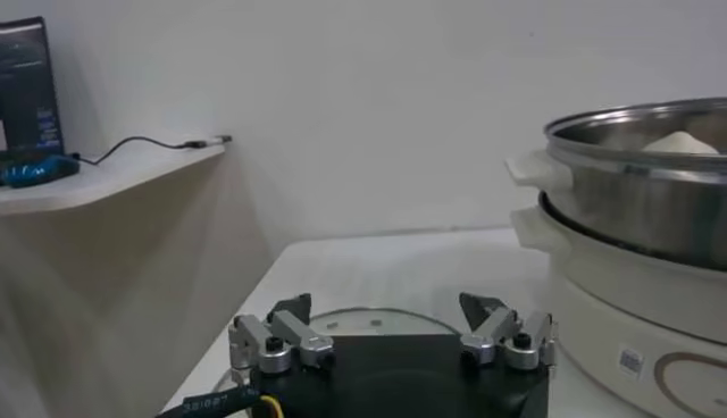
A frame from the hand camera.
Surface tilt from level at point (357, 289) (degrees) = 0
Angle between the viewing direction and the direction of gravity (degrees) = 71
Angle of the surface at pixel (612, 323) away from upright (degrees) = 3
